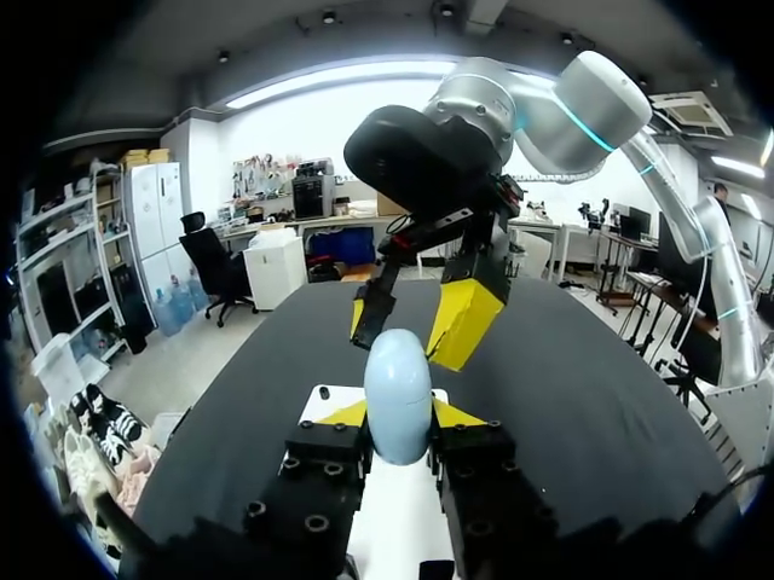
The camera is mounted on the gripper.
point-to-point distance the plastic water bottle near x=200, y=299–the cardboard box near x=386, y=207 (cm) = 232
